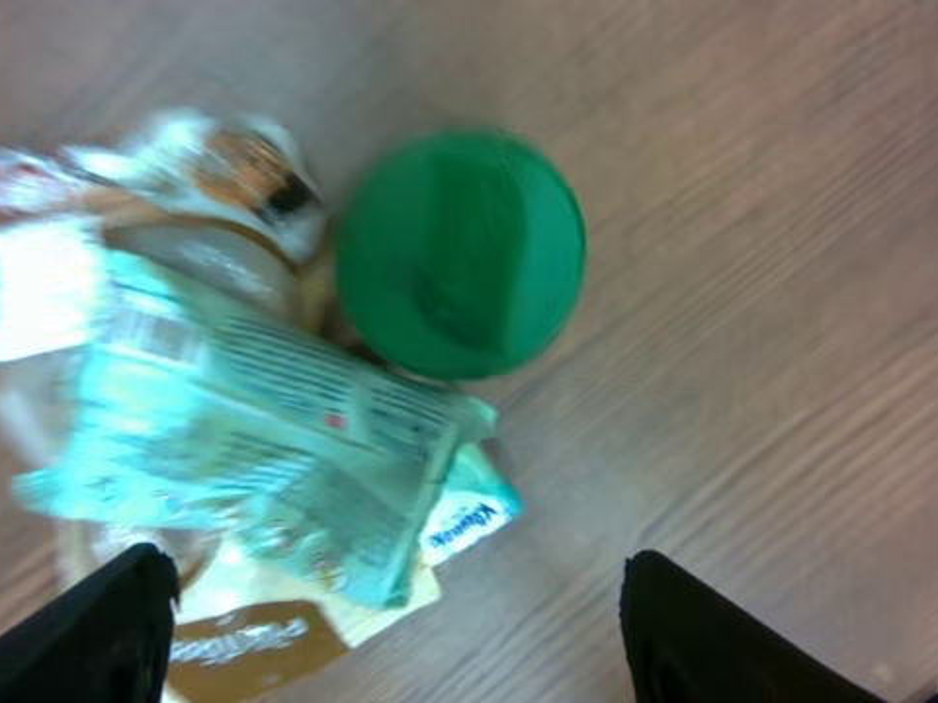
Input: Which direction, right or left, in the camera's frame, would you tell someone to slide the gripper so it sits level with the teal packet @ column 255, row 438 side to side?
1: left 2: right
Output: 1
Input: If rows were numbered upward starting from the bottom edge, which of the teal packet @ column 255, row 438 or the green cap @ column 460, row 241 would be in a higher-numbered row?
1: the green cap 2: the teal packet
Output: 1
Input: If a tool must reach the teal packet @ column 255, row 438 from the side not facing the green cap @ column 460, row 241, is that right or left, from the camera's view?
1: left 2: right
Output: 1
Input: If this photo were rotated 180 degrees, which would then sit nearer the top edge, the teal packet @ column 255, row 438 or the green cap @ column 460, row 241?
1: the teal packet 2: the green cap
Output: 1
